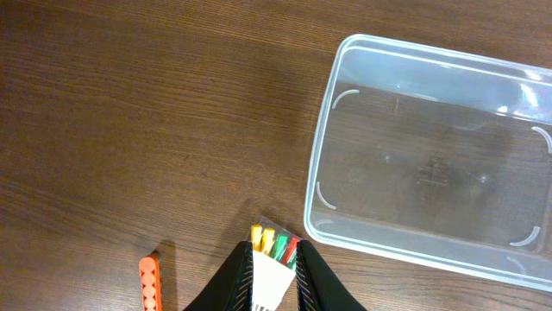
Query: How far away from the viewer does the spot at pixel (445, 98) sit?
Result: About 0.341 meters.
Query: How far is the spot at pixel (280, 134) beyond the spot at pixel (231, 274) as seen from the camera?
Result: 0.272 meters.
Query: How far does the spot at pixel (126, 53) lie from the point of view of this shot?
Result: It's about 0.346 meters away.
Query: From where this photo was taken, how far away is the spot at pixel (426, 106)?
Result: About 0.341 meters.
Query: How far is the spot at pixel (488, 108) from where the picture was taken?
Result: Approximately 0.340 meters.
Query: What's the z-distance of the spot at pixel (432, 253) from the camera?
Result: That's 0.336 meters.
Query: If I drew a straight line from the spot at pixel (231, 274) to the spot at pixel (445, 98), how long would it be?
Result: Straight line: 0.362 meters.
